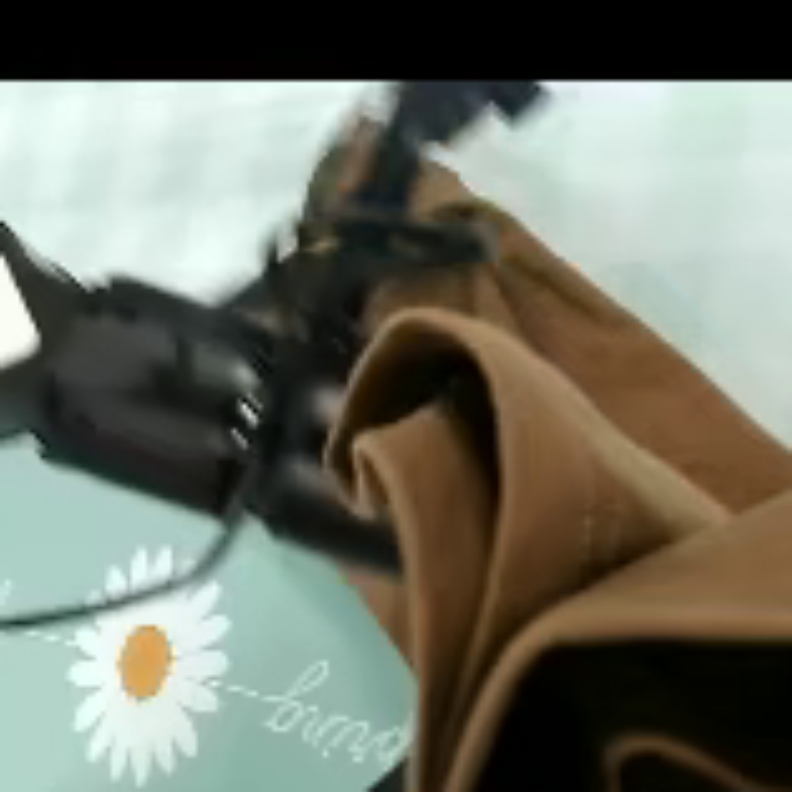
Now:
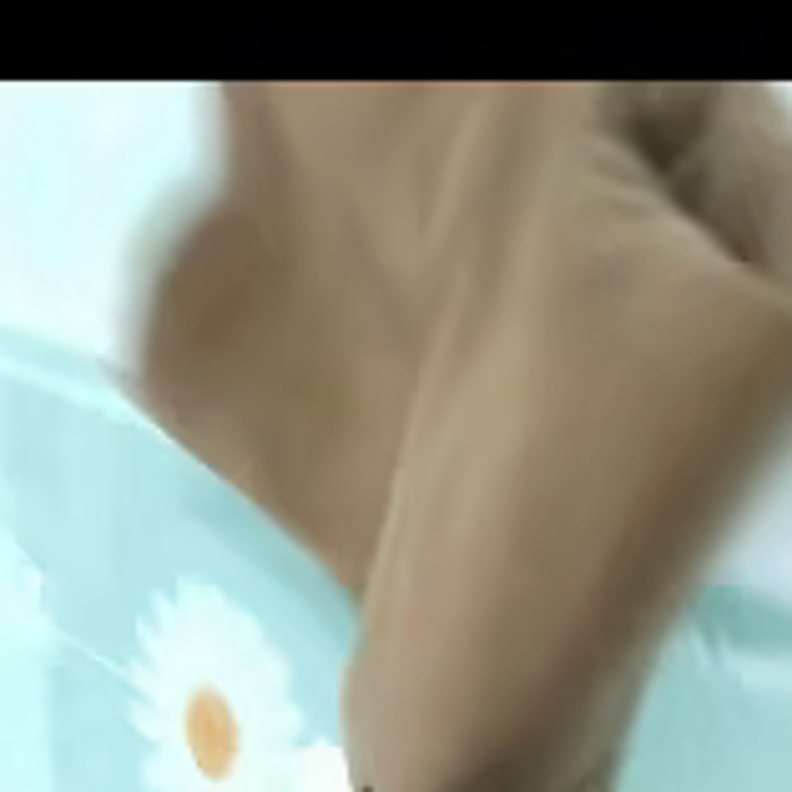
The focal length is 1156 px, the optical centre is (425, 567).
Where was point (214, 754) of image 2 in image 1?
[142, 665]
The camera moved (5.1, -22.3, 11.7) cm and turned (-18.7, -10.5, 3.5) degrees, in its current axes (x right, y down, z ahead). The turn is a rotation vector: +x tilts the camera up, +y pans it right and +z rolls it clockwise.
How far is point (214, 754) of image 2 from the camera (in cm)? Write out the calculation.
Match in image 1: (142, 665)
Lens distortion: small
Corrected for the turn = (142, 665) rotated by (18.7, 10.5, -3.5) degrees = (352, 294)
Disparity in y = 294 − 754 = -460 px
Pixels from centre = 294 − 567 = -273 px
Depth = (focal length × move down − pixels from centre × move ahead) ÷ disparity = (1156 × (-22.3) − (-273) × 11.7) ÷ (-460) = (-25778.8 − (-3194.1)) ÷ (-460) = -22584.7 ÷ (-460) = 49.1 cm
